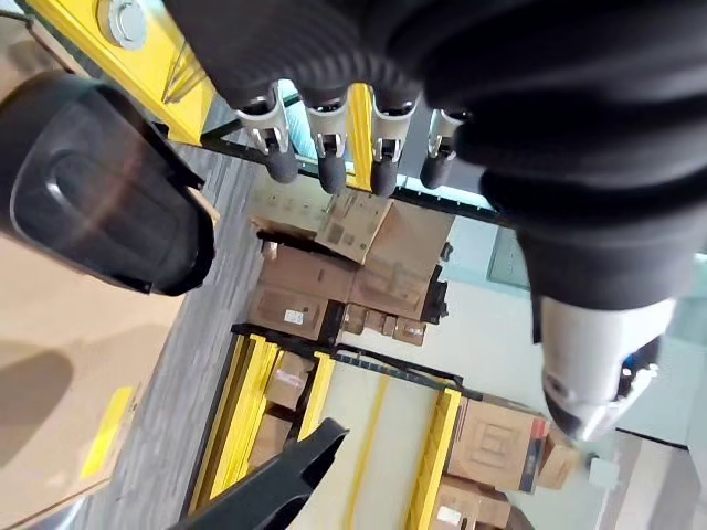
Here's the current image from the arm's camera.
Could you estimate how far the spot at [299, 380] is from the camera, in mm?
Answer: It's 1772 mm away.
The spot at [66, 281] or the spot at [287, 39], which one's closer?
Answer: The spot at [287, 39] is in front.
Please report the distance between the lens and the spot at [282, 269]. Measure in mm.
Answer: Maybe 1851 mm.
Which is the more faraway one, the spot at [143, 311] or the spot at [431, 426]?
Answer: The spot at [431, 426], I'd say.
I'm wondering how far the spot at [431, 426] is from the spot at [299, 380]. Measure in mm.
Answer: roughly 802 mm
